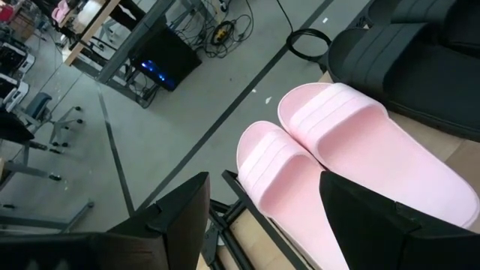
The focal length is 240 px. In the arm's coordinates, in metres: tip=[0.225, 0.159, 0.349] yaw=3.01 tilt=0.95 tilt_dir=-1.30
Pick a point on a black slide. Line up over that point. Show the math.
Black slide: at (387, 60)
Going straight down, the gripper lands at: (338, 231)
Error right in the picture ≈ 0.091 m
Error up in the picture ≈ 0.174 m
Picture right, in the arm's axes = (cos(yaw), sin(yaw)) = (cos(3.01), sin(3.01)) = (-0.991, 0.131)
Picture up, in the arm's axes = (-sin(yaw), cos(yaw)) = (-0.131, -0.991)
Move = error right × picture right + error up × picture up = 0.091 × (-0.991, 0.131) + 0.174 × (-0.131, -0.991) = (-0.113, -0.161) m
Goal = tip + move = (0.225, 0.159) + (-0.113, -0.161) = (0.112, -0.002) m
Distance to move = √((-0.113)² + (-0.161)²) = 0.197 m
Already lined up (within 0.02 m)? 0.197 ≥ 0.02, so no
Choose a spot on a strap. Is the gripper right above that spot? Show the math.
Strap: at (372, 57)
Going straight down, the gripper lands at: (338, 231)
Error right in the picture ≈ 0.079 m
Error up in the picture ≈ 0.189 m
Picture right, in the arm's axes = (cos(yaw), sin(yaw)) = (cos(3.01), sin(3.01)) = (-0.991, 0.131)
Picture up, in the arm's axes = (-sin(yaw), cos(yaw)) = (-0.131, -0.991)
Move = error right × picture right + error up × picture up = 0.079 × (-0.991, 0.131) + 0.189 × (-0.131, -0.991) = (-0.103, -0.177) m
Goal = tip + move = (0.225, 0.159) + (-0.103, -0.177) = (0.122, -0.018) m
Distance to move = √((-0.103)² + (-0.177)²) = 0.205 m
Lined up (within 0.02 m)? 0.205 ≥ 0.02, so no
